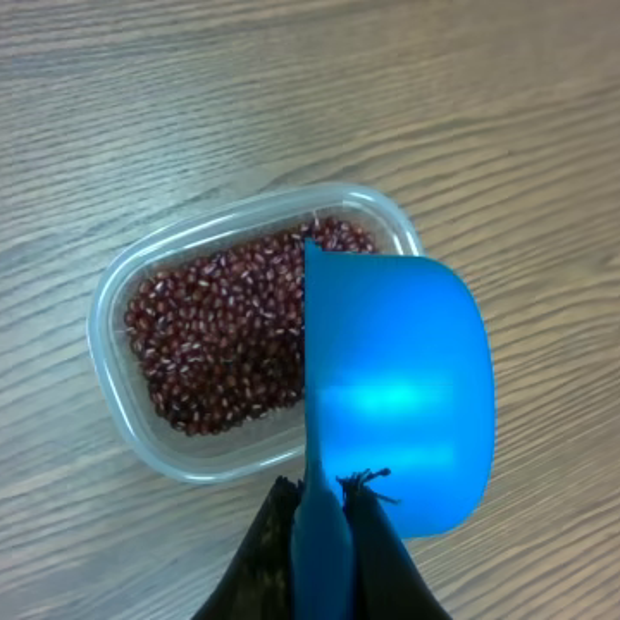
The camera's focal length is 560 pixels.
### Say whether the bowl @ (207, 458) is left of the gripper. Yes or no?
Yes.

### fingertips to the bowl @ (207, 458), forward component along the gripper's pointing direction only? [millimetres] No need to be exact.
134 millimeters.

